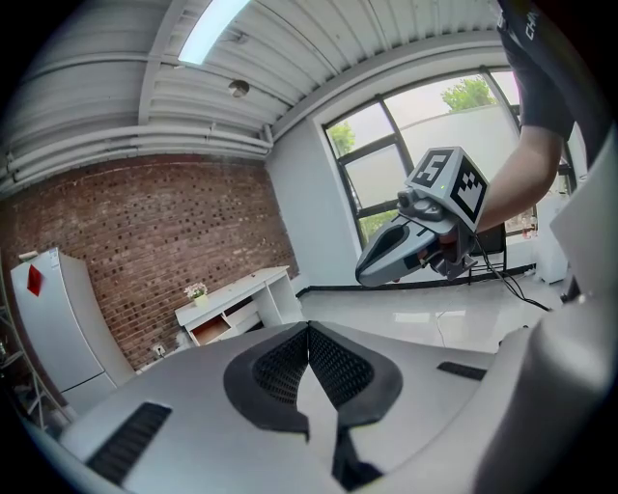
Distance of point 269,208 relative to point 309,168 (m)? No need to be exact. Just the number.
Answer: 0.9
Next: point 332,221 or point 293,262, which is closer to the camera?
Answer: point 332,221
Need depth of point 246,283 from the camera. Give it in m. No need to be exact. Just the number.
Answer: 1.5
